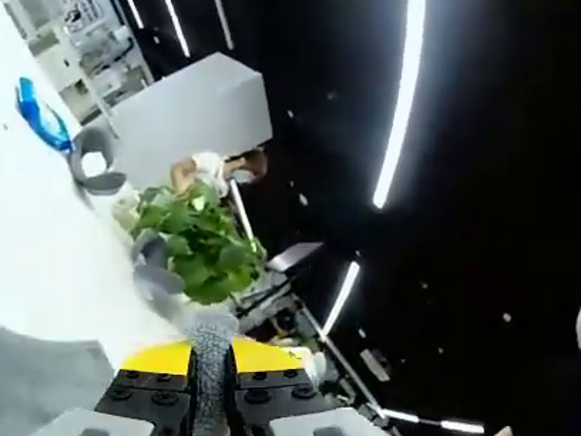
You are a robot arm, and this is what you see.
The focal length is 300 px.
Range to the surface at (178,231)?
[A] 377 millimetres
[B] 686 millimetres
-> B
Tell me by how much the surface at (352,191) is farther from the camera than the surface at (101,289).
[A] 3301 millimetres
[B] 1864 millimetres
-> A
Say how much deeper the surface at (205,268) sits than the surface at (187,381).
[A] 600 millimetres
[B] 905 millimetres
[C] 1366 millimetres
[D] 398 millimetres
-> A
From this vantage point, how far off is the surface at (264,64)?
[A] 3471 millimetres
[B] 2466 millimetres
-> A
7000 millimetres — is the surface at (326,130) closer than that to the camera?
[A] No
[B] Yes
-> B
